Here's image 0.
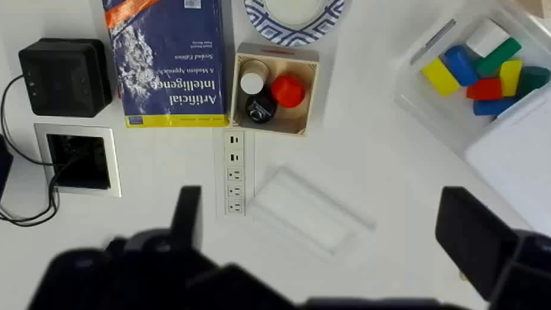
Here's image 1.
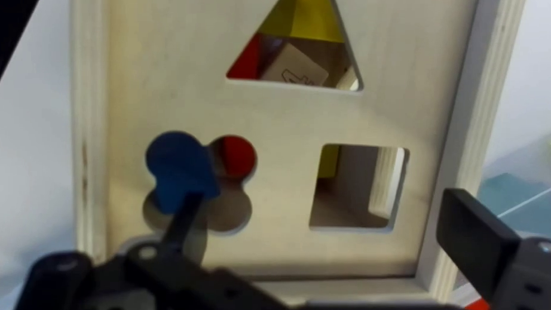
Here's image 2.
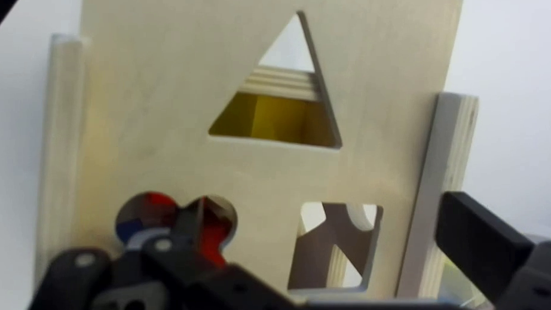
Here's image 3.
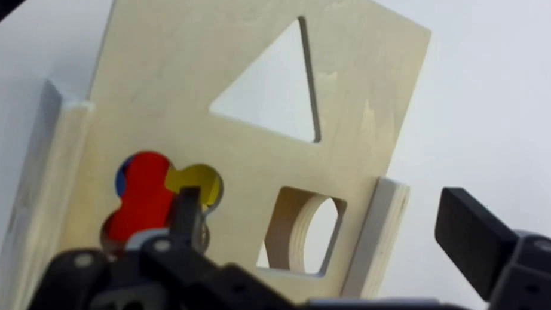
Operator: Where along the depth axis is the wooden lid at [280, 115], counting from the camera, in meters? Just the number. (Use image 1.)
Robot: 0.152
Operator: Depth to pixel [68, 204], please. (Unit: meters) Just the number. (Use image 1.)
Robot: 0.265
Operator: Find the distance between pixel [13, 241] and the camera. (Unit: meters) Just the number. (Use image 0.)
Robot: 0.972
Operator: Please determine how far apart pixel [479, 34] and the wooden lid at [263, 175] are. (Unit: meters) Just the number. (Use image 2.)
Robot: 0.269
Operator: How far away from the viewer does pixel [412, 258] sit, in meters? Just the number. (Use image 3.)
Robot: 0.416
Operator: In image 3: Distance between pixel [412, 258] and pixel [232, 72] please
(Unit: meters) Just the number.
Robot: 0.320
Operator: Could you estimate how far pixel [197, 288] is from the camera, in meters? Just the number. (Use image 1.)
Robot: 0.091
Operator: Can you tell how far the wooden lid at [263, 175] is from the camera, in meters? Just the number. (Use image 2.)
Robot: 0.146
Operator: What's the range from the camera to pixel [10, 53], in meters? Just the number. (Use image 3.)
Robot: 0.221
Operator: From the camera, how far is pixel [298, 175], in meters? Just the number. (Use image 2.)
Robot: 0.150
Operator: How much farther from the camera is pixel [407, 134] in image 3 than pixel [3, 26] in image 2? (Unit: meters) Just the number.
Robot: 0.175
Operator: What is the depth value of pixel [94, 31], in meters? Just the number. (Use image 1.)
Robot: 0.121
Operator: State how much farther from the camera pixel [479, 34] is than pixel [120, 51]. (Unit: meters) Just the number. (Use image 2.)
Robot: 0.221
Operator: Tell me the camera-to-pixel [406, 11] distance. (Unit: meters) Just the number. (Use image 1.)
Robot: 0.152
